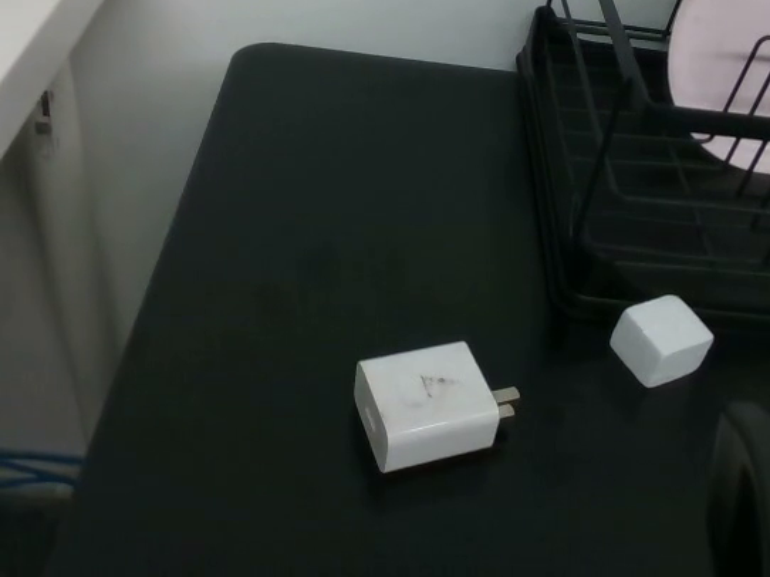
<question>If you cropped inward from the left edge of this photo, which would be cut off first, the white plug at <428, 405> or the white cube at <661, 338>? Return JSON.</question>
<answer>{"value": "the white plug"}</answer>
<question>If the arm slides the white cube at <661, 338> to the left in the image, does that move it toward or away from the white plug? Return JSON.</question>
<answer>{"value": "toward"}</answer>
<question>If this photo were cut into a left photo and a right photo, which one, left or right, would the rack at <645, 215> mostly be missing from? Return JSON.</question>
<answer>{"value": "left"}</answer>
